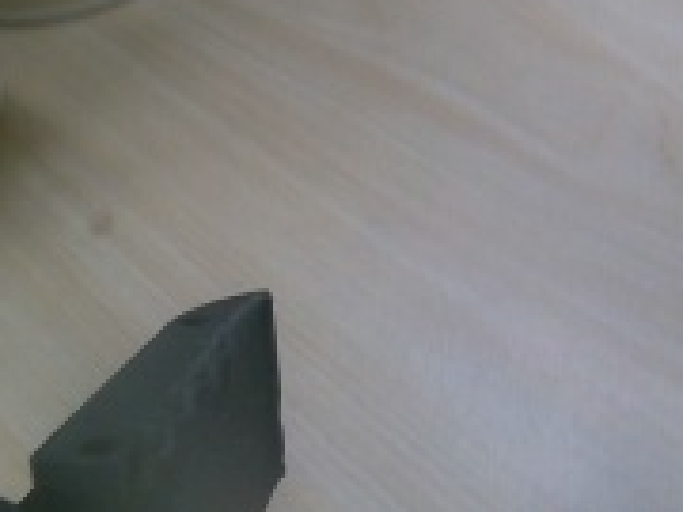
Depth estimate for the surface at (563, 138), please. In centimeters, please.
Depth: 19 cm.
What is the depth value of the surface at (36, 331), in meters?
Depth: 0.19 m.
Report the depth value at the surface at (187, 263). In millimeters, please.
It's about 192 mm away.
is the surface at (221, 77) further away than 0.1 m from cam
Yes.
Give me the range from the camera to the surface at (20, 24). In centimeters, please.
Roughly 25 cm.
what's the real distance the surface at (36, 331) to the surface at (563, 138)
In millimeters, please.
They're about 124 mm apart.
